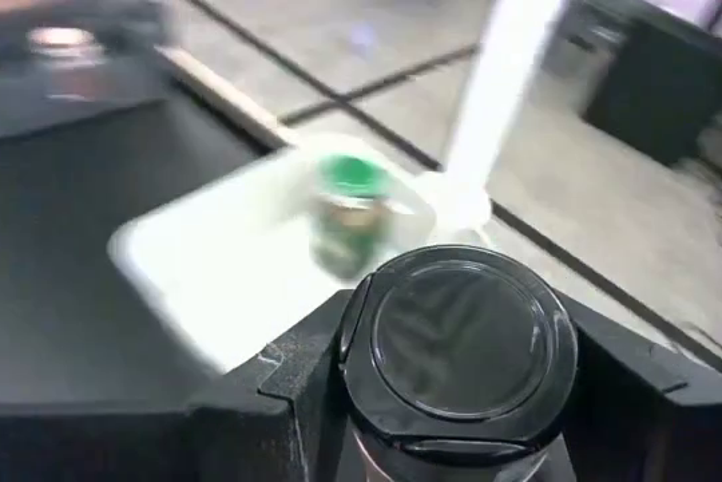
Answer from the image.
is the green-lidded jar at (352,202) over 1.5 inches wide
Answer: yes
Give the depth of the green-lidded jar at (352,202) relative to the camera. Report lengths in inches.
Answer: 11.7
